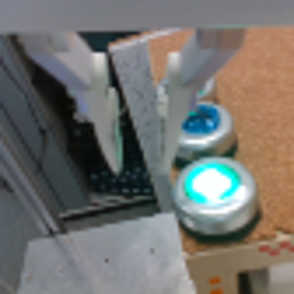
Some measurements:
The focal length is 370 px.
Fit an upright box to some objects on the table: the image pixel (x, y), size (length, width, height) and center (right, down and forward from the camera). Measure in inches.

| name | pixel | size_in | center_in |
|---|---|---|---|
| round silver push light | [211, 194] | [2.5, 2.4, 1.5] | [2.2, 1.8, 11.9] |

